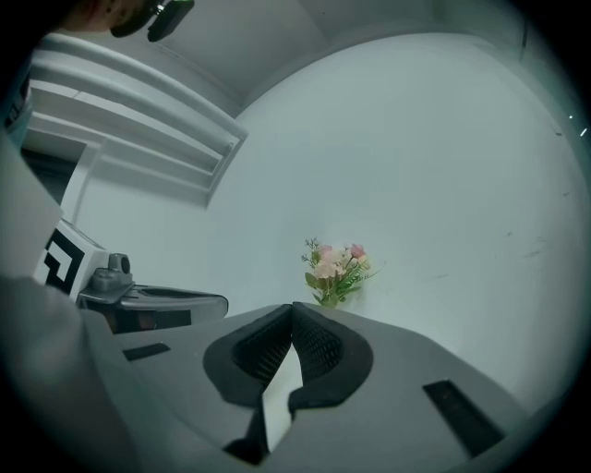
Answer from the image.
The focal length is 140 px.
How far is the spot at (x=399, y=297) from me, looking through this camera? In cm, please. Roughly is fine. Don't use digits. thirty-one centimetres
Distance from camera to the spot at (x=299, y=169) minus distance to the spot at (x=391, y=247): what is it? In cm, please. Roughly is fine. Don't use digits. twenty-two centimetres
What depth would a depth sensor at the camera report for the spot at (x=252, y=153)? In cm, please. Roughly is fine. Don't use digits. seventy-nine centimetres
